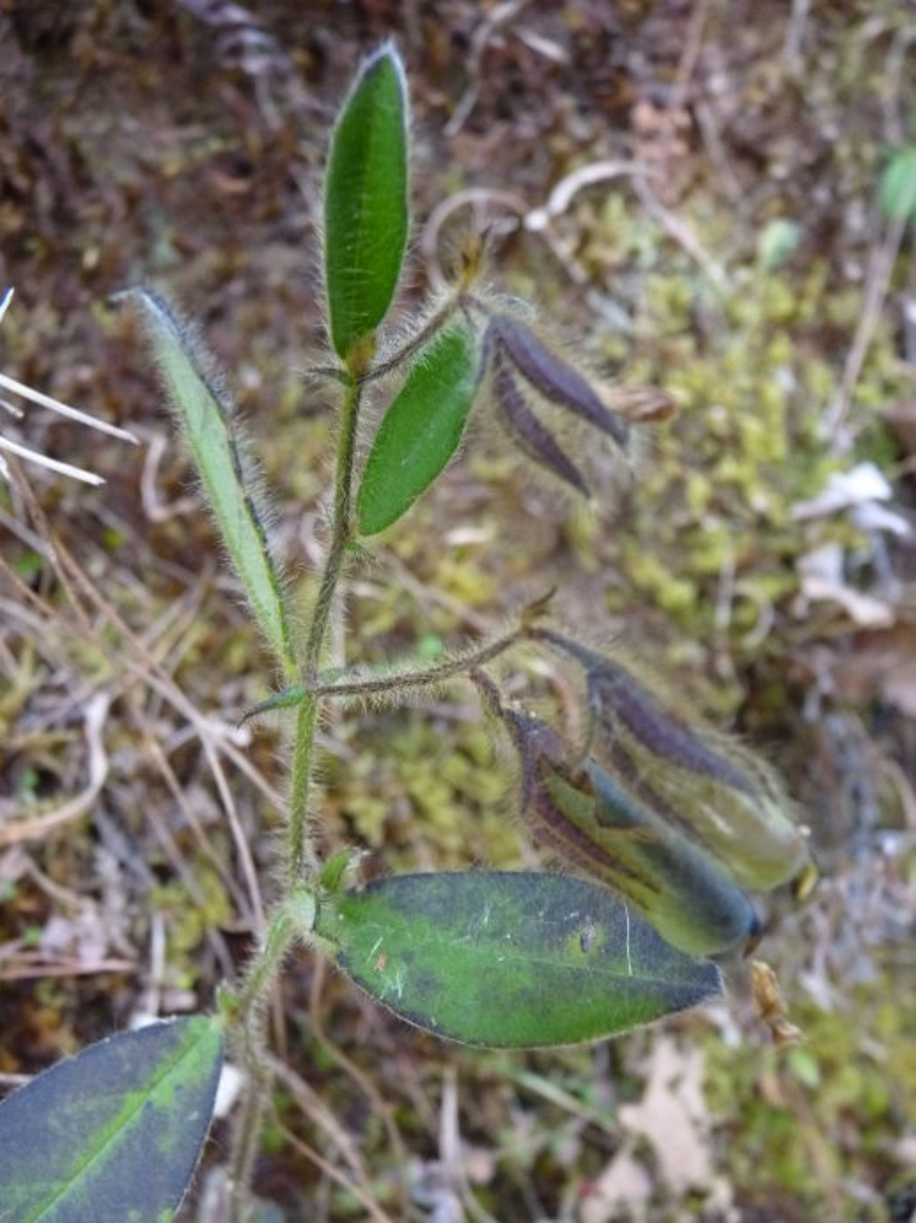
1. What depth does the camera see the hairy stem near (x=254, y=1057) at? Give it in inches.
6.4 in.
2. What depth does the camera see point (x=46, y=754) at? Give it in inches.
8.0 in.
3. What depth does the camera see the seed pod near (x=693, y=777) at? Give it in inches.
6.6 in.
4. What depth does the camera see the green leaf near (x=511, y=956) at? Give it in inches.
6.0 in.
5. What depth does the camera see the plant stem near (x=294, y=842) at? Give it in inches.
6.1 in.
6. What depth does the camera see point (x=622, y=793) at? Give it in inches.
6.5 in.
